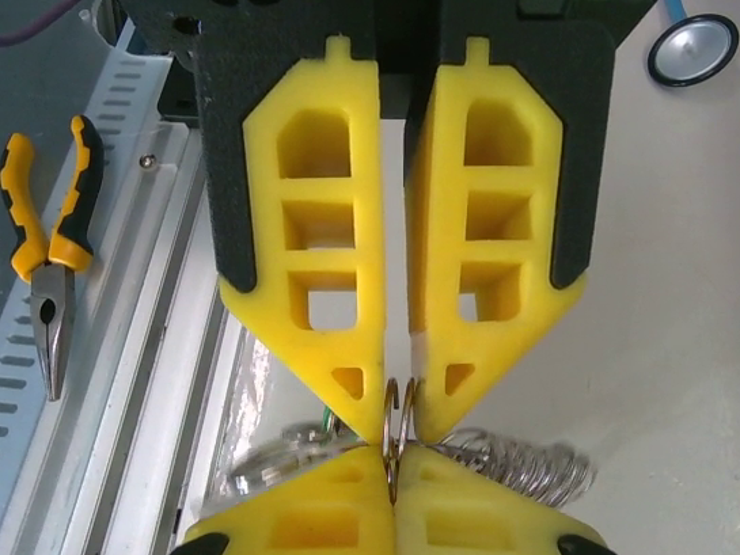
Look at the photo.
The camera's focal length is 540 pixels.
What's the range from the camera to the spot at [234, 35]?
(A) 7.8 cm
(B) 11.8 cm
(A) 7.8 cm
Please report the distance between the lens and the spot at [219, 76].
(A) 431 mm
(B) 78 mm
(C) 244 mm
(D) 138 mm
(B) 78 mm
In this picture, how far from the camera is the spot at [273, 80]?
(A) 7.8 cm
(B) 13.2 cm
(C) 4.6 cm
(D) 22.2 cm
(A) 7.8 cm
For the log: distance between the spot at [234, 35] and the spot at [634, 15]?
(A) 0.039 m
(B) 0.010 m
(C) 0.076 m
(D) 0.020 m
(C) 0.076 m
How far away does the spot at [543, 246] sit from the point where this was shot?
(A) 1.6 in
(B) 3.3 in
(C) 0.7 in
(B) 3.3 in
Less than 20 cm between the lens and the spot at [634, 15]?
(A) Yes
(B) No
(A) Yes
